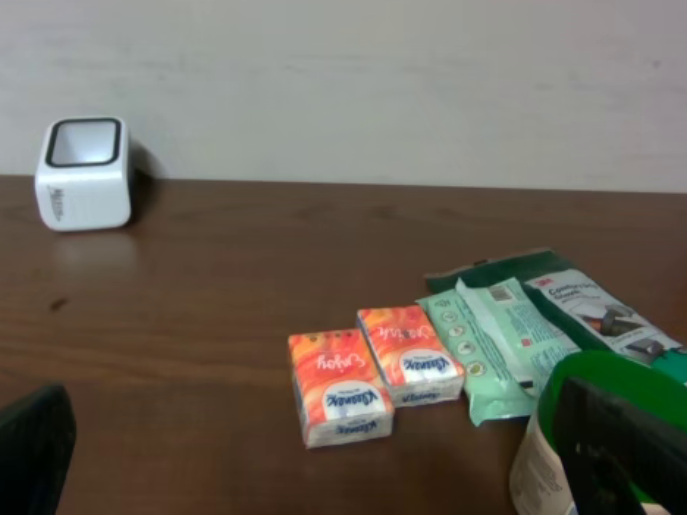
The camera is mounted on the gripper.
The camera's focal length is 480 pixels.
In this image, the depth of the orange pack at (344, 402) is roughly 0.277 m.
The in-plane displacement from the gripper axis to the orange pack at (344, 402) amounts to 0.022 m to the right and 0.125 m down.
